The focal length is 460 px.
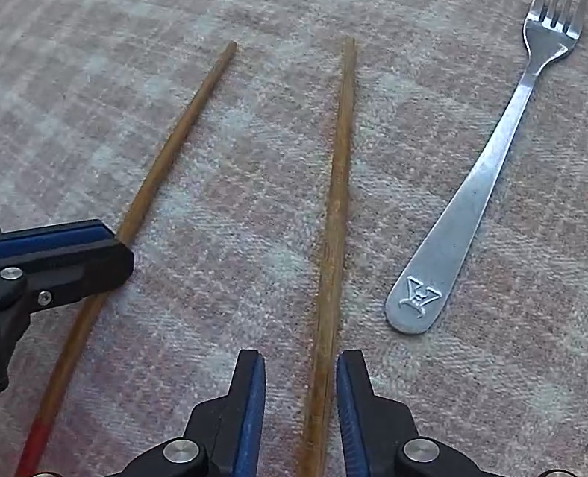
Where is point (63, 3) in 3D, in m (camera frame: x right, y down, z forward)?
(-0.149, -0.152, 0.241)

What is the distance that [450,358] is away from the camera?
13.0 centimetres

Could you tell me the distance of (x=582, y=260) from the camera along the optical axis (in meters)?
0.129

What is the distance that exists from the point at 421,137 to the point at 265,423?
0.110 metres

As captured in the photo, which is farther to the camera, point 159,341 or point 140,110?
point 140,110

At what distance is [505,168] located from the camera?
14.5 cm

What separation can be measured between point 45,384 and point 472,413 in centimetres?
15.6

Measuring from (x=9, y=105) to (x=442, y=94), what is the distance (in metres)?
0.227

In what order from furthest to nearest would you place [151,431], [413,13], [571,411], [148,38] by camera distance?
[148,38] > [413,13] > [151,431] > [571,411]

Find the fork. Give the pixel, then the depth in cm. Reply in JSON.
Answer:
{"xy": [489, 174], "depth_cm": 14.3}

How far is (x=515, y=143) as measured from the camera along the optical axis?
147mm

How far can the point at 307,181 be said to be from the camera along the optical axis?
0.160m

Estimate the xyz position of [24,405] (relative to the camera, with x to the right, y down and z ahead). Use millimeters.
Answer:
(-110, 68, 156)

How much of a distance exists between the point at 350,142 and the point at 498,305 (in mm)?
76

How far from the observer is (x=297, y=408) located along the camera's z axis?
0.135 m

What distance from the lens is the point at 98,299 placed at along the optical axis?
0.535 feet

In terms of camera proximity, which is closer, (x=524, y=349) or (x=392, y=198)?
(x=524, y=349)

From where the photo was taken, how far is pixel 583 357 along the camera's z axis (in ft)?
0.391
